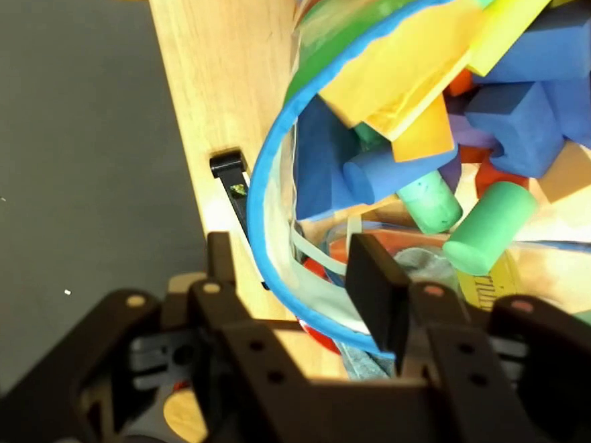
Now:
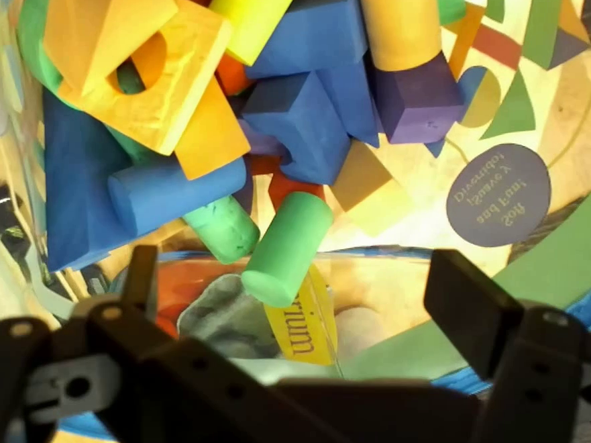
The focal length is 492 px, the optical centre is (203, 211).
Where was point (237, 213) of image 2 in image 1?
[446, 193]
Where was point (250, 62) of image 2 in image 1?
[484, 73]
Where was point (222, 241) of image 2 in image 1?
[429, 215]
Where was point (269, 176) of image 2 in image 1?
[477, 165]
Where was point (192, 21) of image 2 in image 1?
[442, 44]
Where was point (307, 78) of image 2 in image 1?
[531, 87]
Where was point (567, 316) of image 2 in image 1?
on the gripper
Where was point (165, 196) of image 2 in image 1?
[394, 174]
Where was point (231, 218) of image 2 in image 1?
[440, 197]
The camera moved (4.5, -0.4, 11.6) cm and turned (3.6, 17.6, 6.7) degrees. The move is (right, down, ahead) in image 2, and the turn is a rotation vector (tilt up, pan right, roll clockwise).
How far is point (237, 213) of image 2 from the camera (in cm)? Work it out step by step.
Match in image 1: (446, 193)
Lens distortion: small
Corrected for the turn = (446, 193) rotated by (-3.6, -17.6, -6.7) degrees = (277, 207)
Parallax in x = 277 - 237 = 40 px
Pixels from centre = 277 - 203 = 74 px
Depth = (focal length * move right - pixels from centre * move ahead) / parallax = (492 * 4.5 - 74 * 11.6) / 40 = (2214 - 858.4) / 40 = 1355.6 / 40 = 33.9 cm
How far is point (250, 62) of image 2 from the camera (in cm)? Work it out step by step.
Match in image 1: (484, 73)
Lens distortion: small
Corrected for the turn = (484, 73) rotated by (-3.6, -17.6, -6.7) degrees = (293, 99)
Parallax in x = 293 - 250 = 43 px
Pixels from centre = 293 - 203 = 90 px
Depth = (focal length * move right - pixels from centre * move ahead) / parallax = (492 * 4.5 - 90 * 11.6) / 43 = (2214 - 1044) / 43 = 1170 / 43 = 27.2 cm
